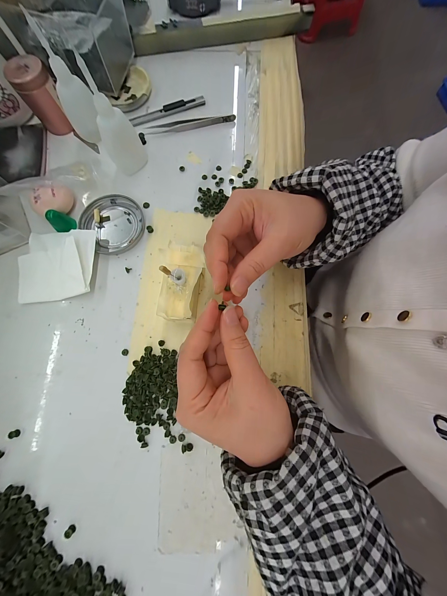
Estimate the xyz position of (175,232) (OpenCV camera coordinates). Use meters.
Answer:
(-0.061, -0.083, 0.273)

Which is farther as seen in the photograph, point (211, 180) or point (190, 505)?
point (211, 180)

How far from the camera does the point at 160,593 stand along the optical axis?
196mm

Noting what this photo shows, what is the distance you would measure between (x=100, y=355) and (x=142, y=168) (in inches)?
9.72

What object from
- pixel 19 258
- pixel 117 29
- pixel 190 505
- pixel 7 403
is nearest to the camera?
pixel 190 505

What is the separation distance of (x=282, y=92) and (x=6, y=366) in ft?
1.662

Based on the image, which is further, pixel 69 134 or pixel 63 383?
pixel 69 134

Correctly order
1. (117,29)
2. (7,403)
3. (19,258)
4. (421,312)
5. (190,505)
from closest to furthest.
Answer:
(421,312) → (190,505) → (7,403) → (19,258) → (117,29)

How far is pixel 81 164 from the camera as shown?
0.279 m

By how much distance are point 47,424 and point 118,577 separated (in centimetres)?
15.4

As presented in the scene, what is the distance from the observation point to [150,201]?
0.283 metres

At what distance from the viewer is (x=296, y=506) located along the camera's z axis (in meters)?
0.129

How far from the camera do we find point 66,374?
0.779 ft

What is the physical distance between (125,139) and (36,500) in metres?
0.398

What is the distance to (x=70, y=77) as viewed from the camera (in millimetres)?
241

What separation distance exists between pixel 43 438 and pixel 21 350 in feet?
0.324

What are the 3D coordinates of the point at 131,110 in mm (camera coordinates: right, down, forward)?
(-132, -270, 311)

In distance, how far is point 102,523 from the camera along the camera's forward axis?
0.681 ft

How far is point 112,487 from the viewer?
0.698 feet

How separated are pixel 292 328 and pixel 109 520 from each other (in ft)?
0.866

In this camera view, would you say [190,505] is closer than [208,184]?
Yes

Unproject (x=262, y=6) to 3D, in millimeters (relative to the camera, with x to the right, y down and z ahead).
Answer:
(67, -496, 366)

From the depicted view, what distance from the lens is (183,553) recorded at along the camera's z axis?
20.1cm
